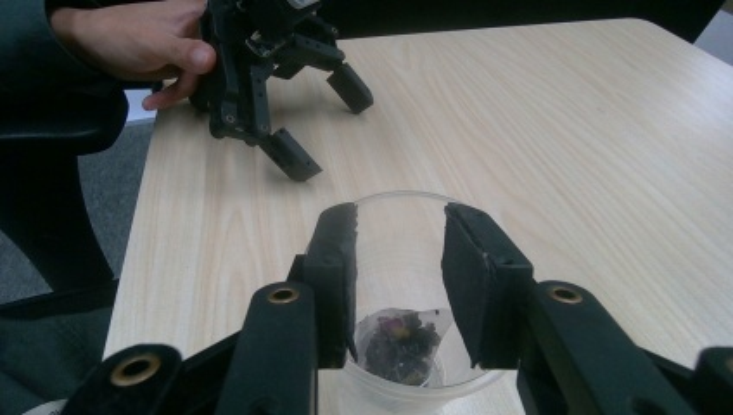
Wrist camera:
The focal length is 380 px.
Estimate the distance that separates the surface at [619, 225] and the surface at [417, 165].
That's roughly 0.143 metres.

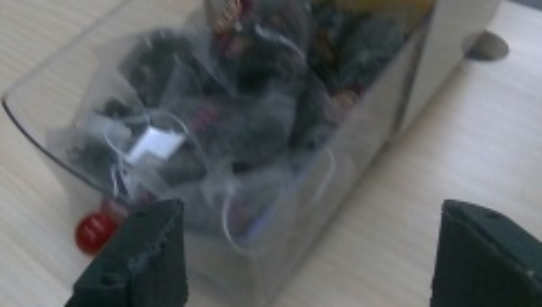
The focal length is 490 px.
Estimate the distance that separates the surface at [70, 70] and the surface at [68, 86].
That's roughly 0.007 metres.

